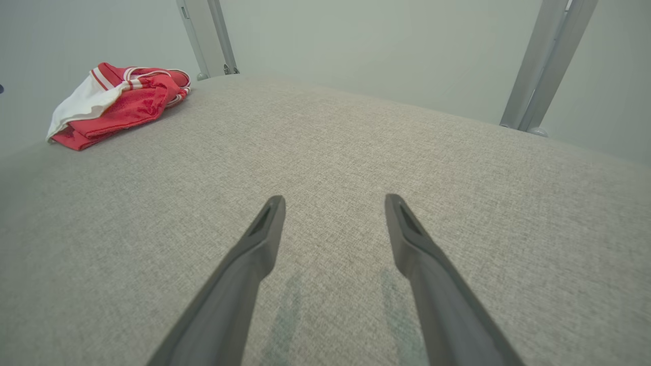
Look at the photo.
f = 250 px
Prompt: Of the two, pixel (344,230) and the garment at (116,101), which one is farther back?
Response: garment at (116,101)

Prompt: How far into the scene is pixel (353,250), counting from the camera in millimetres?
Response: 143

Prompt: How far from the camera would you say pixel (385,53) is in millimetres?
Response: 596

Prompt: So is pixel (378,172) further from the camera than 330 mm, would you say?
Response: no

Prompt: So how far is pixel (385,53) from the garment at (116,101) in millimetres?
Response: 542

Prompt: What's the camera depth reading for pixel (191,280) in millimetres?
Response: 140

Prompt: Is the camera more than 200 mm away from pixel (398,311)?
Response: no

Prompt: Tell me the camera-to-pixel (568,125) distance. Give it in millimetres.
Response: 454

